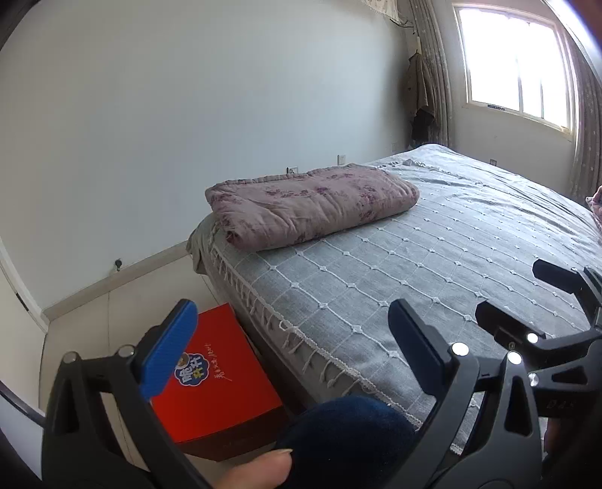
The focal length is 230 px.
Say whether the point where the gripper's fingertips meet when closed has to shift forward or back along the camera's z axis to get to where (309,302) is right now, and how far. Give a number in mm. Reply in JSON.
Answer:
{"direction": "forward", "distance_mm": 251}

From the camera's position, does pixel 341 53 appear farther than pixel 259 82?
Yes

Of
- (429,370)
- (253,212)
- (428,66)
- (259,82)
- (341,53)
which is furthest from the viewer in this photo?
(428,66)

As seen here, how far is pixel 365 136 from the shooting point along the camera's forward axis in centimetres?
194.6

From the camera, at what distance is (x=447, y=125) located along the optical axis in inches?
80.12

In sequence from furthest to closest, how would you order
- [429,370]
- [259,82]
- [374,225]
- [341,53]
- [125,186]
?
[341,53], [259,82], [125,186], [374,225], [429,370]

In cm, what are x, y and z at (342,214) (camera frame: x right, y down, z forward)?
(11.8, -5.6, 53.6)

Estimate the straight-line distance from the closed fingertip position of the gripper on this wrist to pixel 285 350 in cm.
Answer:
26.5

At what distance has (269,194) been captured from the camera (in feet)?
1.87

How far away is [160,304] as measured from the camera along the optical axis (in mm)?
1045

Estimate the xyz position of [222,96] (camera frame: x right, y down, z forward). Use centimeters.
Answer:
(-41.2, -84.0, 114.1)

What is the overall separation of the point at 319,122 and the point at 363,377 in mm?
1726

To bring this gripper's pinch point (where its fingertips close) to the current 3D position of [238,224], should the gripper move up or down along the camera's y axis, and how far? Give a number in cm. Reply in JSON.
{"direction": "up", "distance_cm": 6.2}

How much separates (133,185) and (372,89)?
2.13 meters

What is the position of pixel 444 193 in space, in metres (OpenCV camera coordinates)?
(0.579, -0.167, 0.728)

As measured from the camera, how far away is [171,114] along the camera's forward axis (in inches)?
40.27

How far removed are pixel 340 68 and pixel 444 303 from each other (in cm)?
190.8

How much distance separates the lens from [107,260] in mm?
1087

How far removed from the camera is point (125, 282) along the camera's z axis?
119.7cm

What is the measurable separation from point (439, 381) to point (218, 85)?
4.879 ft

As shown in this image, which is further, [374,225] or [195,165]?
[195,165]

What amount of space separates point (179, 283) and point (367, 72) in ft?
7.50

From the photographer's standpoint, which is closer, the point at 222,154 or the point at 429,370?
the point at 429,370

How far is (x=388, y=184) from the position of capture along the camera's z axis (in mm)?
628

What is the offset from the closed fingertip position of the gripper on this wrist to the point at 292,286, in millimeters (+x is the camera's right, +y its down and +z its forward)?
(2, 54, 289)

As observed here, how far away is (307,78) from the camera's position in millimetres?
1385

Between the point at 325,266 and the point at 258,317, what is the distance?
169 mm
